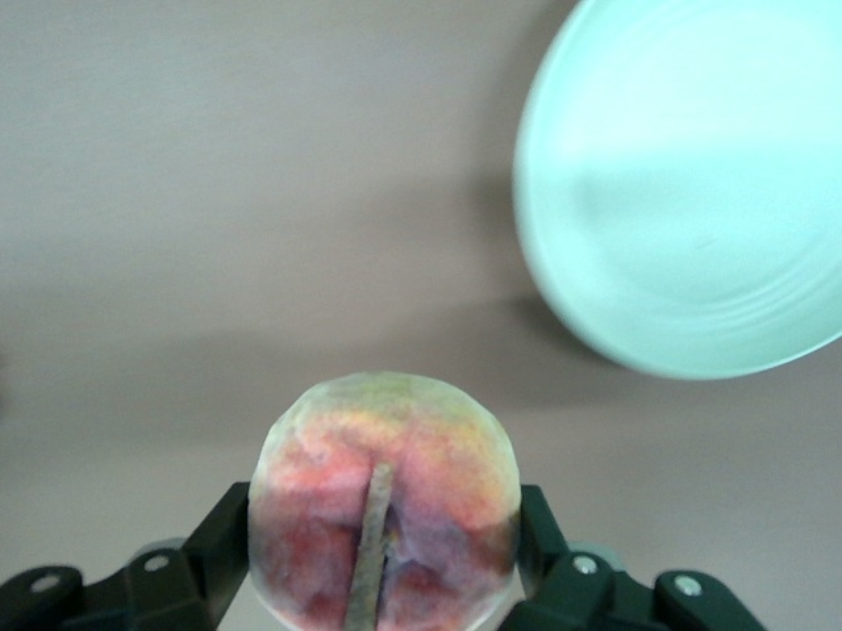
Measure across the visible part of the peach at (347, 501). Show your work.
Actual span ≈ 6.9 cm
Edges: (250, 501), (519, 501)
Span in the image = 519 - 250 = 269 px
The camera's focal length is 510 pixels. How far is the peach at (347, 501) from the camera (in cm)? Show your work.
Depth = focal length × actual span / span in the image = 510 × 6.9 / 269 = 13.1 cm
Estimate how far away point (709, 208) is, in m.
0.273
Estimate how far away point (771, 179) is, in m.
0.270
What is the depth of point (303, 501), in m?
0.123
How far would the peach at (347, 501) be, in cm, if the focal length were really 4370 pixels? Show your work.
Depth = focal length × actual span / span in the image = 4370 × 6.9 / 269 = 112.1 cm
